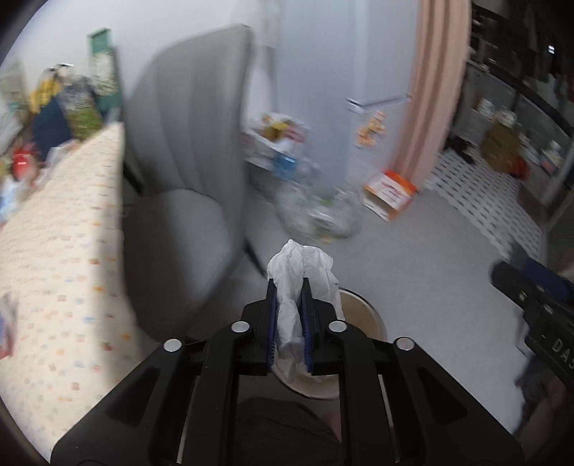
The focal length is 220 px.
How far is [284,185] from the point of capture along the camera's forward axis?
37.50 inches

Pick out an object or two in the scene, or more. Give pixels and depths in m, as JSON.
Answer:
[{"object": "bin", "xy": [373, 315], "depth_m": 0.413}, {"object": "crumpled white tissue", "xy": [301, 265], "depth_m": 0.125}]

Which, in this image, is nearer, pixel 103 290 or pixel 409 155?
pixel 103 290

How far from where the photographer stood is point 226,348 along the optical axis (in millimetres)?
63

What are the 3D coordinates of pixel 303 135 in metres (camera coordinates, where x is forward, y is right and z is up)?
(1.012, 0.082, 0.459)

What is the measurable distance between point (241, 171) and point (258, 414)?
0.417m

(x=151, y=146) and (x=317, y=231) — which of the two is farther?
(x=317, y=231)

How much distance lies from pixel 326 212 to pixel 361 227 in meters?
0.281

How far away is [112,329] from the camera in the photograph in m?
0.127

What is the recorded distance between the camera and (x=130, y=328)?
148 millimetres

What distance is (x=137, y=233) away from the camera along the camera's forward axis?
541mm

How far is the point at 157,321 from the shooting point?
0.403m

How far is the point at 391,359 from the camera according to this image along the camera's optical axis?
6.0cm

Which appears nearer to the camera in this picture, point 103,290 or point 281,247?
point 103,290

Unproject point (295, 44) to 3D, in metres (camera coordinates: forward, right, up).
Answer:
(0.681, 0.035, 0.775)

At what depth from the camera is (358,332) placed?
0.234ft

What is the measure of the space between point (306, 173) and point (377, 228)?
450mm

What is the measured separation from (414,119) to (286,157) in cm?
70.0
